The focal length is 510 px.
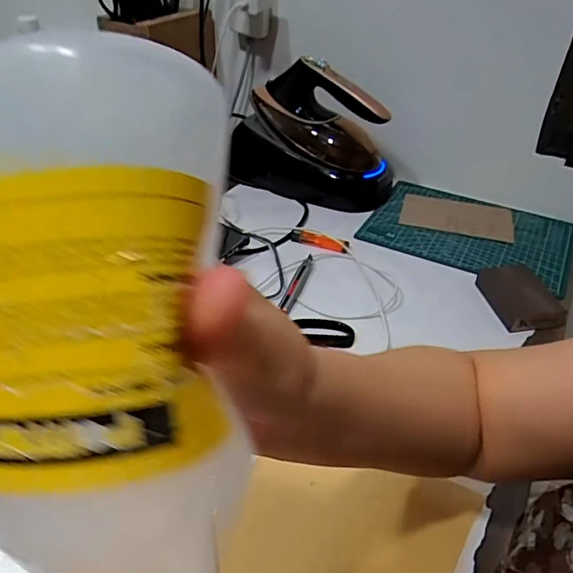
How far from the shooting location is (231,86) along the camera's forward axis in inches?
39.38

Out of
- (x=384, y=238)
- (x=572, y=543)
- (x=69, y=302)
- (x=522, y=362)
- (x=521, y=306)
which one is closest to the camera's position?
(x=69, y=302)

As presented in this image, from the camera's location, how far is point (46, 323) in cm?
10.8

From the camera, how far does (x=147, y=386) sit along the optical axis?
11.0 centimetres

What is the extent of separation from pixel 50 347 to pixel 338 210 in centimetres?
75.4

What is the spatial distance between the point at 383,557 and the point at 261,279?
361 mm

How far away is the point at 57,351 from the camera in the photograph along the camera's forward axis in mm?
108

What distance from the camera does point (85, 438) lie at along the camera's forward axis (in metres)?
0.109

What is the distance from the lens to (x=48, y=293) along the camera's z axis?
108 millimetres

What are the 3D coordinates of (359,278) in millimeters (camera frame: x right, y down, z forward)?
(100, -11, 698)

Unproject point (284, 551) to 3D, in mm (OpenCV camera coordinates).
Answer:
(-2, 203, 389)

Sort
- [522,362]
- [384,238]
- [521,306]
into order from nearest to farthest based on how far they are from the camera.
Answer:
[522,362]
[521,306]
[384,238]

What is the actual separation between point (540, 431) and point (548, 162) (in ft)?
2.016

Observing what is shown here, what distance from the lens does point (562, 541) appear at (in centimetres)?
24.3

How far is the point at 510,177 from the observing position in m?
0.814

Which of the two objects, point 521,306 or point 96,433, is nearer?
point 96,433

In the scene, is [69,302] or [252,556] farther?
[252,556]

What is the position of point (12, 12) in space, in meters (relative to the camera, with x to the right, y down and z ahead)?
(-0.632, -0.632, 1.175)

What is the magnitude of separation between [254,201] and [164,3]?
0.348 meters

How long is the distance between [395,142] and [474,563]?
64.4cm

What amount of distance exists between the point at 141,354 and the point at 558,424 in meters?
0.273

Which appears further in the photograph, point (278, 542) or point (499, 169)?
point (499, 169)

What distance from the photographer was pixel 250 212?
823 mm
